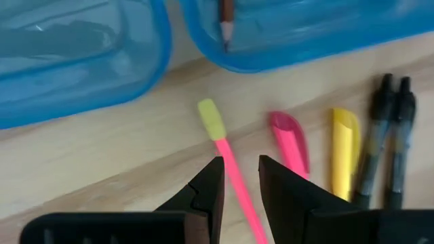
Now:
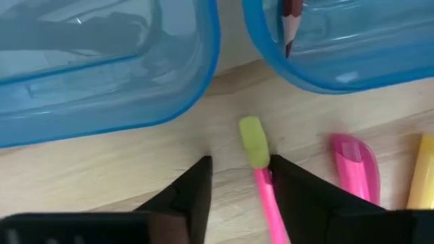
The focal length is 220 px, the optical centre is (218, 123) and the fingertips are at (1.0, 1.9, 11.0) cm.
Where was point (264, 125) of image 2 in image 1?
[217, 105]
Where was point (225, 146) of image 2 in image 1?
[187, 125]
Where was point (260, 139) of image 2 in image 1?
[216, 115]
